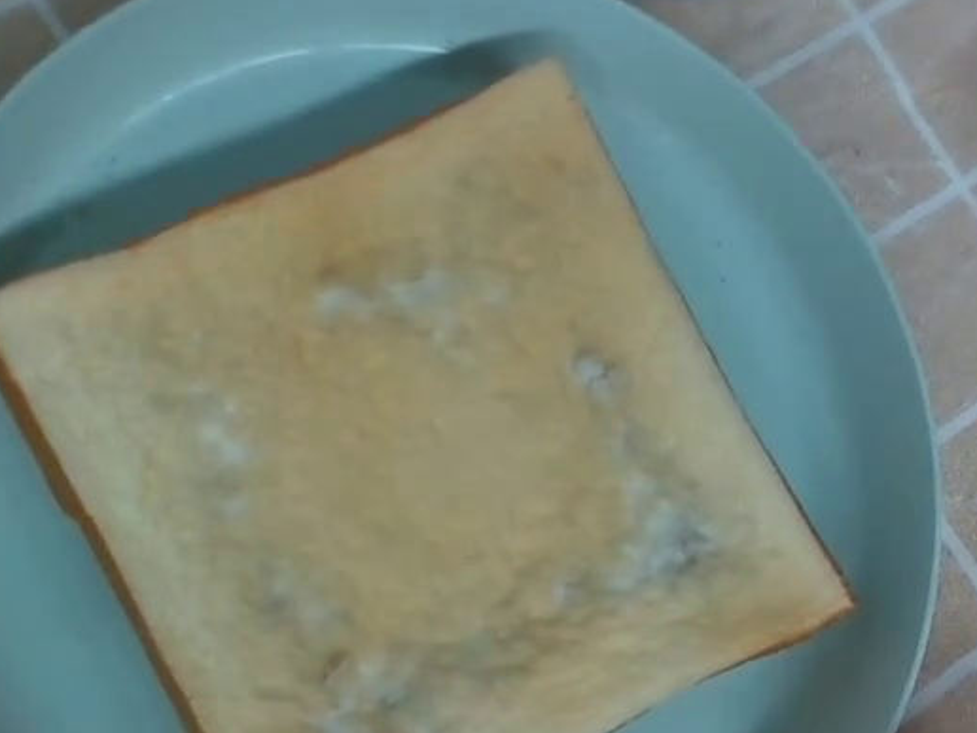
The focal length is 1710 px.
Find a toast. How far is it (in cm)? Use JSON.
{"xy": [408, 464], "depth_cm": 29.0}
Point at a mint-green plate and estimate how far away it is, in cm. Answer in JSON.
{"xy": [300, 48], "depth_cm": 31.3}
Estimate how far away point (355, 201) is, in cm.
29.8
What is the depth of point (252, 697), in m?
0.28
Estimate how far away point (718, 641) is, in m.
0.30
